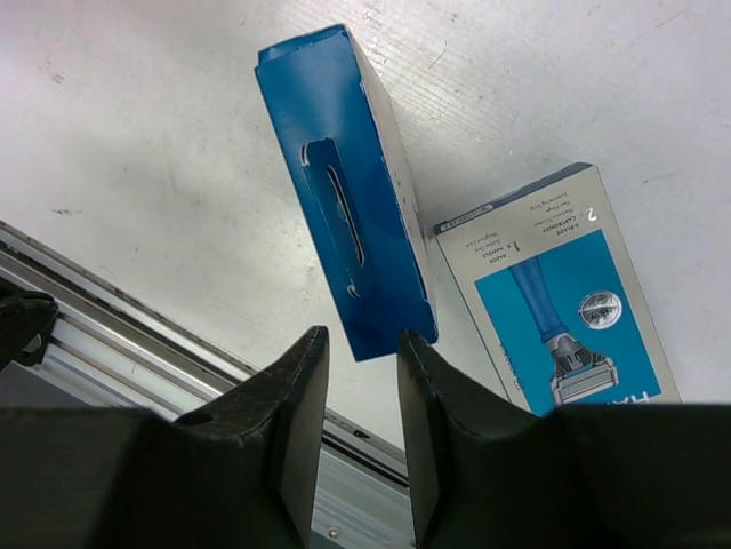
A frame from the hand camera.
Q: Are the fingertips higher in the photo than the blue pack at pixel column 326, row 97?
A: No.
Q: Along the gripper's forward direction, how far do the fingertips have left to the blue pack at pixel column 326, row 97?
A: Approximately 5.6 cm.
